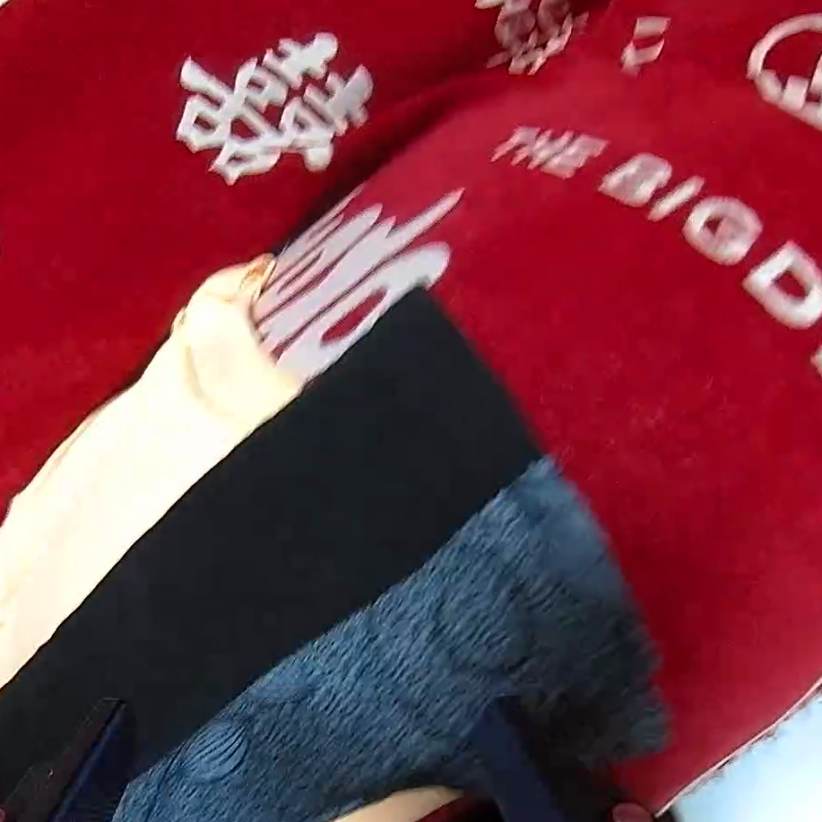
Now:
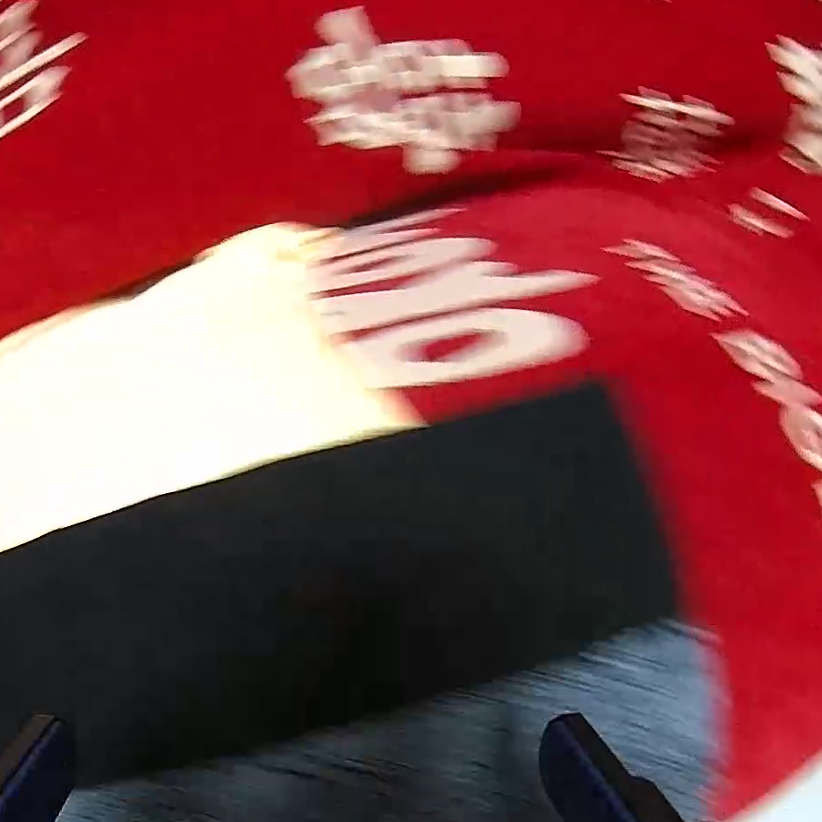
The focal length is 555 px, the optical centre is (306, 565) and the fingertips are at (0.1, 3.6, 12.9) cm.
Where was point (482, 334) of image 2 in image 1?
[375, 295]
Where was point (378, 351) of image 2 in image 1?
[302, 350]
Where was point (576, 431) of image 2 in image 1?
[414, 343]
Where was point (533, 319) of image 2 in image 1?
[414, 259]
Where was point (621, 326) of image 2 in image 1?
[482, 226]
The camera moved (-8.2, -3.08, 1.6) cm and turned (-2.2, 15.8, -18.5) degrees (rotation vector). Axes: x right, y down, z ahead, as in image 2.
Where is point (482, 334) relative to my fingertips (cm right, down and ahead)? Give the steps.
In image 1: (375, 295)
Lens distortion: large, but it has little effect on this depth
With the camera's turn undone = (375, 295) rotated by (2.2, -15.8, 18.5) degrees = (310, 285)
Shift in x = 310 − 482 = -172 px
Pixels from centre = 310 − 306 = 4 px
Depth = (focal length × move right − pixels from centre × move ahead) / shift = (555 × (-8.2) − 4 × 1.6) / (-172) = (-4551 − 6.4) / (-172) = -4557.4 / (-172) = 26.5 cm
Right of the camera ≈ 9.3 cm
Down from the camera ≈ -12.2 cm
From the fingertips = (right, down, depth) − fingertips = (9.3, -12.2, 26.5) − (0.1, 3.6, 12.9) = (9.2, -15.8, 13.6) cm
Is that point where the fingertips would close? no
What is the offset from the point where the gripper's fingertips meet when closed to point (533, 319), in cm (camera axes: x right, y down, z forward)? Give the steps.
In image 1: (414, 259)
Lens distortion: large, but it has little effect on this depth
With the camera's turn undone = (414, 259) rotated by (2.2, -15.8, 18.5) degrees = (356, 269)
Shift in x = 356 − 533 = -177 px
Pixels from centre = 356 − 306 = 50 px
Depth = (focal length × move right − pixels from centre × move ahead) / shift = (555 × (-8.2) − 50 × 1.6) / (-177) = (-4551 − 80) / (-177) = -4631 / (-177) = 26.2 cm
Right of the camera ≈ 12.4 cm
Down from the camera ≈ -13.4 cm
From the fingertips = (right, down, depth) − fingertips = (12.4, -13.4, 26.2) − (0.1, 3.6, 12.9) = (12.3, -17.0, 13.3) cm
Is that point where the fingertips would close? no
